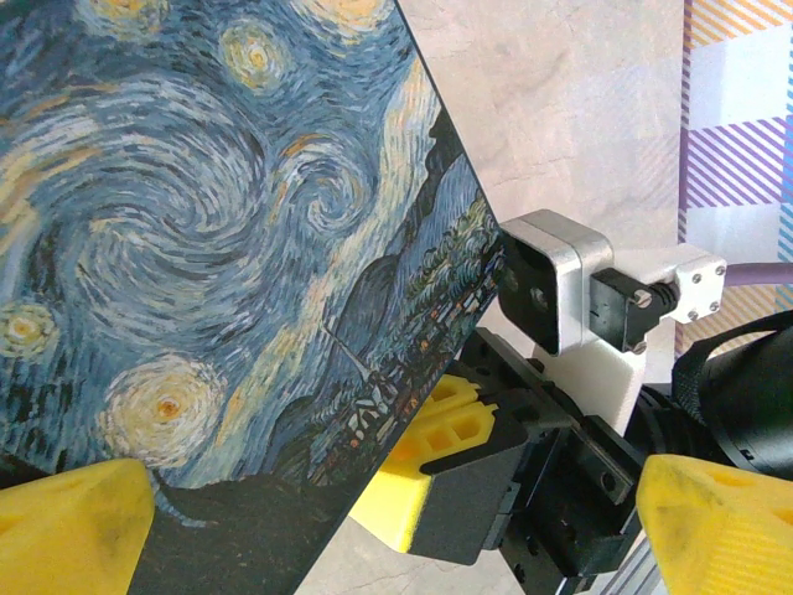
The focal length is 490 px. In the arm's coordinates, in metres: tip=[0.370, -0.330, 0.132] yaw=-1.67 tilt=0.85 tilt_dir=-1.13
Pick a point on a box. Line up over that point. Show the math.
Box: at (211, 248)
Spot straight below the gripper: (290, 438)
Error right in the image ≈ -0.020 m
Error up in the image ≈ 0.045 m
Image right, in the arm's axes = (cos(yaw), sin(yaw)) = (cos(-1.67), sin(-1.67)) = (-0.099, -0.995)
Image up, in the arm's axes = (-sin(yaw), cos(yaw)) = (0.995, -0.099)
Move = error right · image right + error up · image up = -0.020 · (-0.099, -0.995) + 0.045 · (0.995, -0.099) = (0.047, 0.015) m
Target = tip + move = (0.370, -0.330) + (0.047, 0.015) = (0.417, -0.315) m
Length of the move = √(0.047² + 0.015²) = 0.049 m
Already lined up (within 0.02 m)? 0.049 ≥ 0.02, so no
